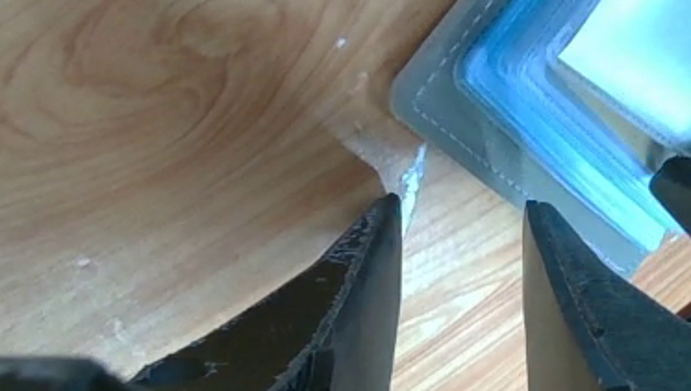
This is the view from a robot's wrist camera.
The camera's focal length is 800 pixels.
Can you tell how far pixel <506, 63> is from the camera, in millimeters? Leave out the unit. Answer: 132
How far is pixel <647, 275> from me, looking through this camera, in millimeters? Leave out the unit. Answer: 219
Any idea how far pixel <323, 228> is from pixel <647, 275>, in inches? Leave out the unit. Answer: 5
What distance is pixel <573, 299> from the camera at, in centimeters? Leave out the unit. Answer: 9
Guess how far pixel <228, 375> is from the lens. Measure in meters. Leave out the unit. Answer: 0.08
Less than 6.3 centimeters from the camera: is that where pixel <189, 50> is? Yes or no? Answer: No.
